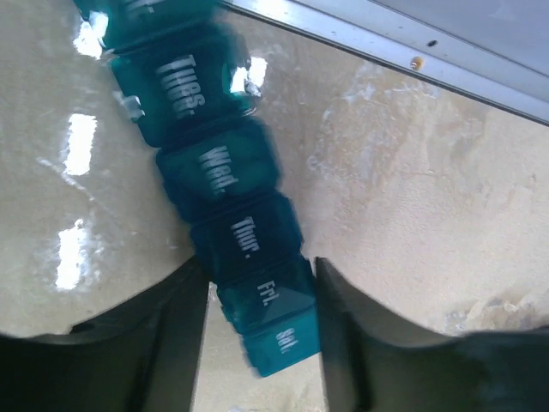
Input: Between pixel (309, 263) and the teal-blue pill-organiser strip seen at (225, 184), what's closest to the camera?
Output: teal-blue pill-organiser strip seen at (225, 184)
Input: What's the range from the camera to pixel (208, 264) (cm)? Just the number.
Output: 12.4
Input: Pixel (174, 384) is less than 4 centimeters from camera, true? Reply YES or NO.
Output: NO
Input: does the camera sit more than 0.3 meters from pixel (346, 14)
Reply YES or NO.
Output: NO
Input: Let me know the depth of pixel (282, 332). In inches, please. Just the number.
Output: 5.4
